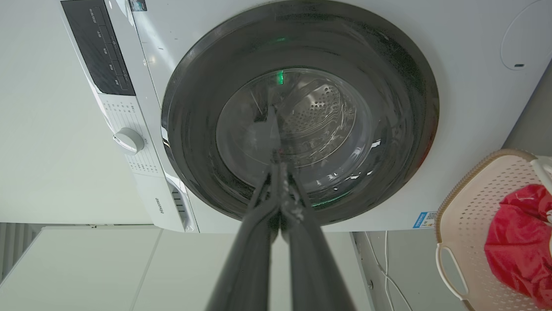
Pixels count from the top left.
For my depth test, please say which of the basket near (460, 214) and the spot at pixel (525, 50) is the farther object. the basket near (460, 214)
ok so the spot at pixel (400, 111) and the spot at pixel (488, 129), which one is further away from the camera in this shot the spot at pixel (488, 129)
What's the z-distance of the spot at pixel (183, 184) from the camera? 56.1 centimetres
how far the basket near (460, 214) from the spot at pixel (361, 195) 24.1 centimetres
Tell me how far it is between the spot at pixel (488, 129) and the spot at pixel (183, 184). 67.7 centimetres
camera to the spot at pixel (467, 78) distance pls 43.7 centimetres
